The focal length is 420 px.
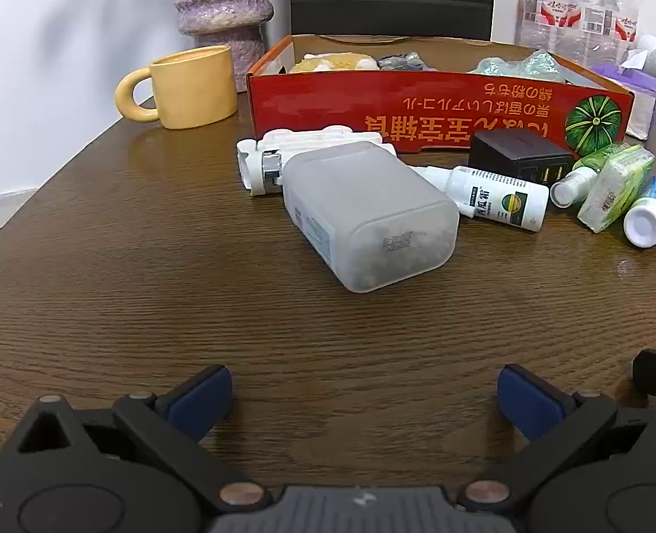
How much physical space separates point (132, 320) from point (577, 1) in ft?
2.282

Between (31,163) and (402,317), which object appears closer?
(402,317)

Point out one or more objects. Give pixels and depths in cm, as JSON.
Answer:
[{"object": "yellow mug", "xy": [191, 86], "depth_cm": 39.8}]

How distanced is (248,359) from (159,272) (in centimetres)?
8.8

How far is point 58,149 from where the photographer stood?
2.276 feet

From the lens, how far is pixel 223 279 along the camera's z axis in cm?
21.7

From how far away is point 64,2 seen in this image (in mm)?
518

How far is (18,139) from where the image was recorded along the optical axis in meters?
0.672

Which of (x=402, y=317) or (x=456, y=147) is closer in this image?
(x=402, y=317)

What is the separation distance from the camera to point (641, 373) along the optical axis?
132mm

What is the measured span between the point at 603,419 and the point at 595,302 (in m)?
0.137

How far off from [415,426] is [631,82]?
1.570 feet

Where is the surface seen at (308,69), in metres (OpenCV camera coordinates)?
(-0.022, -0.190, 0.376)

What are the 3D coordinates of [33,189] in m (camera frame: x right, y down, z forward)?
(-0.649, -0.166, 0.745)

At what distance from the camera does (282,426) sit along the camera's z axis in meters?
0.147

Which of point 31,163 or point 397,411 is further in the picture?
point 31,163

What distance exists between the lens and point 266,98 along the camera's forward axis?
30.1 centimetres

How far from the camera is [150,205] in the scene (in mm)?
290
